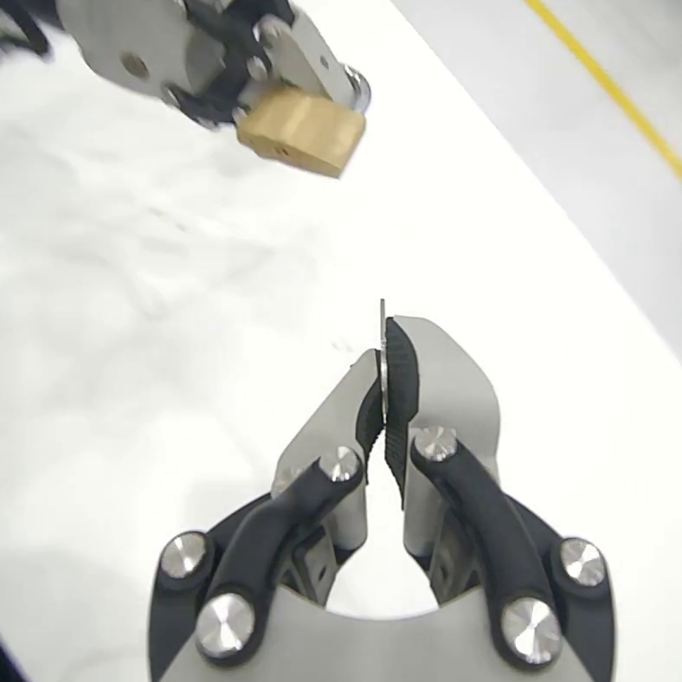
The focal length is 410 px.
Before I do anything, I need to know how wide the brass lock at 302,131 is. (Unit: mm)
I'd say 29 millimetres.
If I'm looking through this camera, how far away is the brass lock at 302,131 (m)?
It's about 0.158 metres away.
